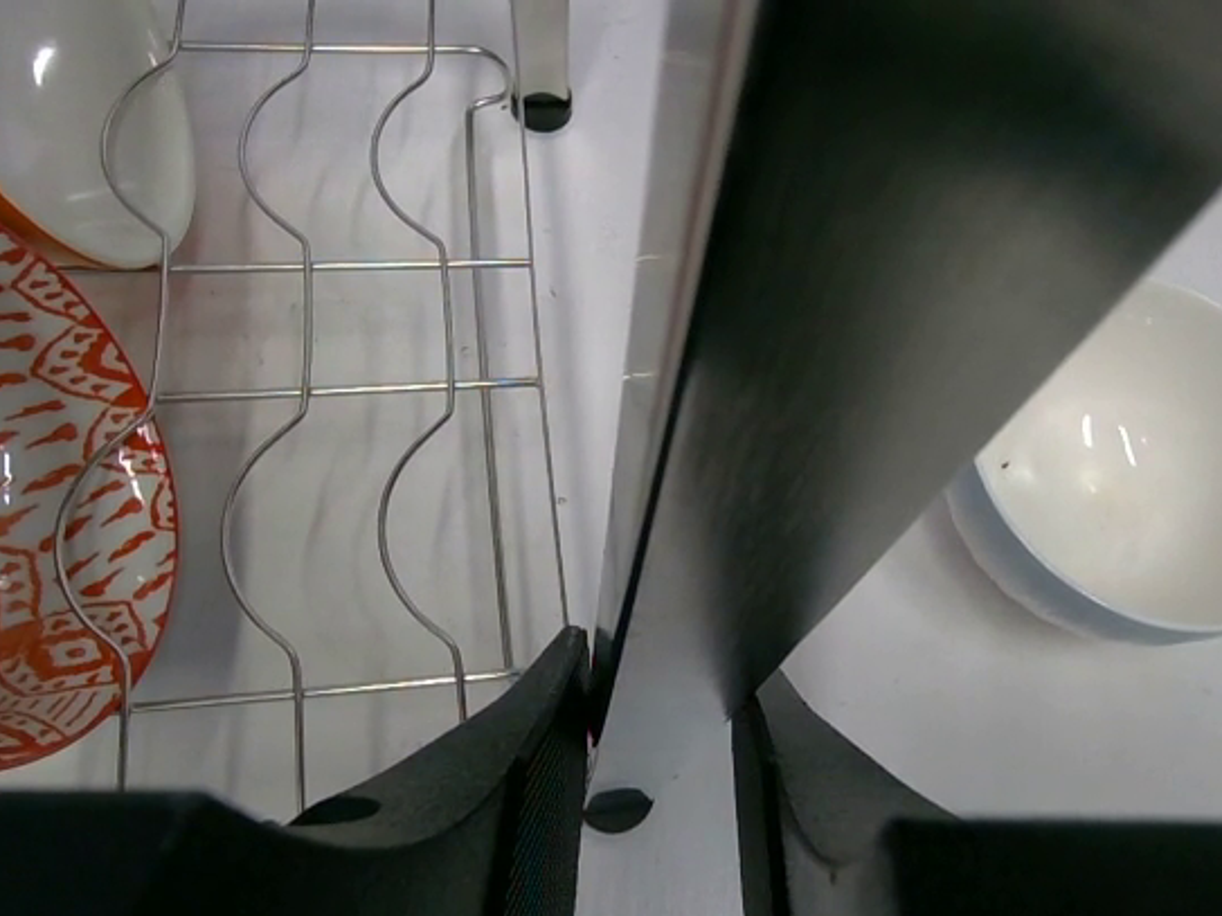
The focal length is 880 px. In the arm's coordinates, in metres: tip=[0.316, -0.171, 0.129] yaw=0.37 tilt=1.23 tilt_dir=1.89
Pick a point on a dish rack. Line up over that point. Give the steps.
Dish rack: at (331, 347)
Where the gripper would land: (666, 650)
Error right in the picture ≈ -0.103 m
Error up in the picture ≈ 0.126 m
Picture right, in the arm's axes = (cos(yaw), sin(yaw)) = (cos(0.37), sin(0.37)) = (0.932, 0.362)
Picture up, in the arm's axes = (-sin(yaw), cos(yaw)) = (-0.362, 0.932)
Move = error right · picture right + error up · picture up = -0.103 · (0.932, 0.362) + 0.126 · (-0.362, 0.932) = (-0.142, 0.080) m
Target = tip + move = (0.316, -0.171) + (-0.142, 0.080) = (0.174, -0.091) m
Length of the move = √((-0.142)² + 0.080²) = 0.163 m
Lined up already (within 0.02 m)? 0.163 ≥ 0.02, so no
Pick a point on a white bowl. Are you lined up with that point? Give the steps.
White bowl: at (1157, 505)
Where the gripper would land: (666, 650)
Error right in the picture ≈ 0.181 m
Error up in the picture ≈ 0.084 m
Picture right, in the arm's axes = (cos(yaw), sin(yaw)) = (cos(0.37), sin(0.37)) = (0.932, 0.362)
Picture up, in the arm's axes = (-sin(yaw), cos(yaw)) = (-0.362, 0.932)
Move = error right · picture right + error up · picture up = 0.181 · (0.932, 0.362) + 0.084 · (-0.362, 0.932) = (0.138, 0.144) m
Target = tip + move = (0.316, -0.171) + (0.138, 0.144) = (0.454, -0.027) m
Length of the move = √(0.138² + 0.144²) = 0.199 m
Lined up (within 0.02 m)? 0.199 ≥ 0.02, so no
